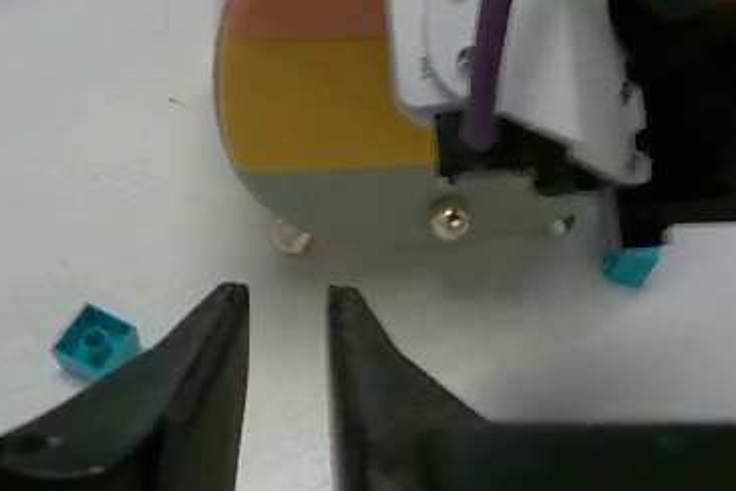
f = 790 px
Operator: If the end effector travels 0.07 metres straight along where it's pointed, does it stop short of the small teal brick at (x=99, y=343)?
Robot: yes
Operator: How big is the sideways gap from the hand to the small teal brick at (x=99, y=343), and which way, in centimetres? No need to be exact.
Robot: left: 11
